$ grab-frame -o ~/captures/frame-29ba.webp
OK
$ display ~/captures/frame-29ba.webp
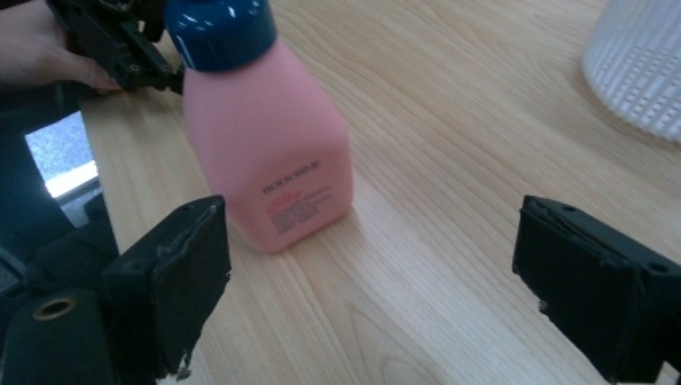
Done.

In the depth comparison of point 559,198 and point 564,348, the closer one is point 564,348.
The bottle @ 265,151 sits 144mm from the camera.
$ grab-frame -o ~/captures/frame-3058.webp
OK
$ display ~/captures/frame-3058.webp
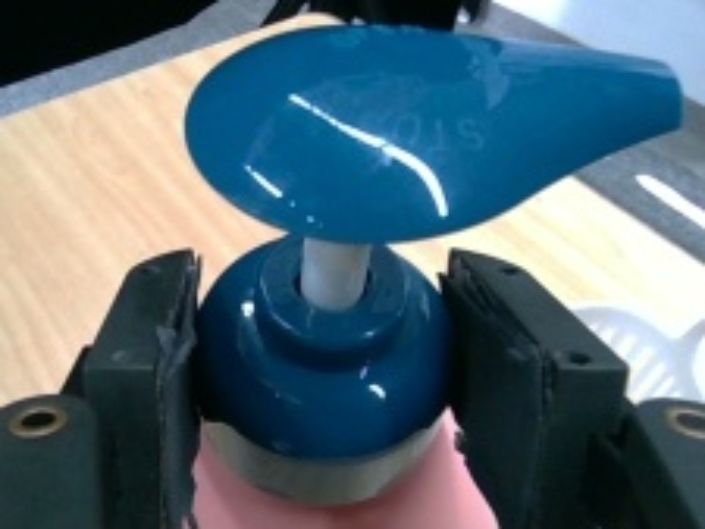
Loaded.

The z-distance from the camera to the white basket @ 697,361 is 286mm.
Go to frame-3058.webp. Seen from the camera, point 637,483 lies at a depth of 66mm.
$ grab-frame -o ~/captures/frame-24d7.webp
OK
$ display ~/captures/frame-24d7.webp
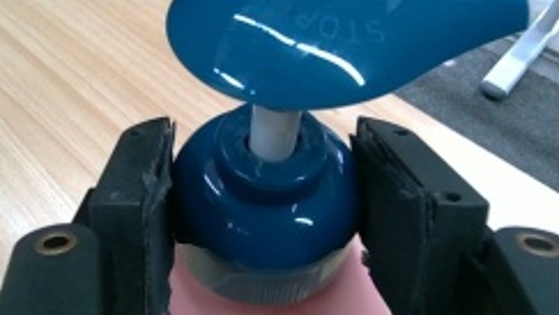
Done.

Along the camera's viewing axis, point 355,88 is 65mm out.
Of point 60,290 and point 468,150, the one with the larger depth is point 468,150.
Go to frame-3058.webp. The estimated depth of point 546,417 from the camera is 74mm.
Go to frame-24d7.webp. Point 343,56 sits 65mm from the camera.
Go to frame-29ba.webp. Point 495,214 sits 203mm from the camera.
